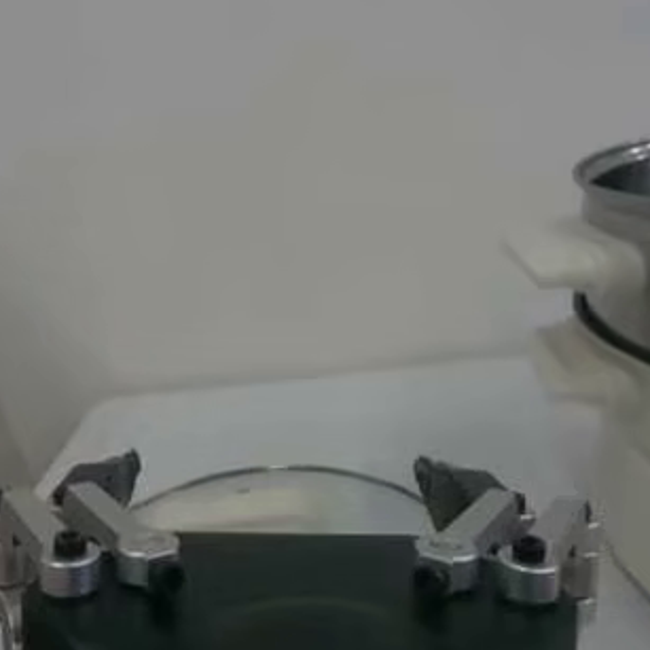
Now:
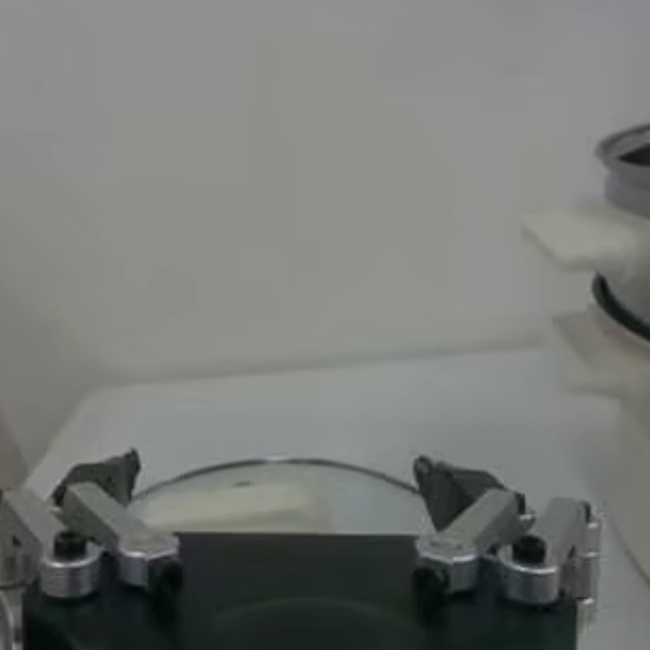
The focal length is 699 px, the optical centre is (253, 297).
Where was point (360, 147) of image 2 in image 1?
[354, 164]
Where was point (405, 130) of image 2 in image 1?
[397, 147]
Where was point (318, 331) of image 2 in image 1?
[316, 342]
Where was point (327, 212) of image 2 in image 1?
[323, 227]
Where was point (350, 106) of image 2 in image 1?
[343, 126]
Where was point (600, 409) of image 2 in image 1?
[587, 414]
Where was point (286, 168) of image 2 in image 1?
[283, 185]
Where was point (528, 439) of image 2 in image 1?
[518, 444]
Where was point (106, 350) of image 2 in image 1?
[111, 363]
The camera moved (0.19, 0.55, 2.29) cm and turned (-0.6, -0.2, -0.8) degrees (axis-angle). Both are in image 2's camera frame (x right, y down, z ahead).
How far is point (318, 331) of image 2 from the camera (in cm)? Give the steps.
Same point in image 1: (316, 342)
Lens distortion: small
Without the rotation = (316, 342) rotated by (0.6, 0.2, 0.8) degrees = (318, 336)
Parallax in y = 336 - 331 = 5 px, too small to triangulate
Depth by eye ~ 68.1 cm
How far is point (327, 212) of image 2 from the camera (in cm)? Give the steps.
Same point in image 1: (323, 227)
Lens distortion: small
Without the rotation = (323, 227) rotated by (0.6, 0.2, 0.8) degrees = (327, 221)
Parallax in y = 221 - 212 = 9 px, too small to triangulate
Depth by eye ~ 64.6 cm
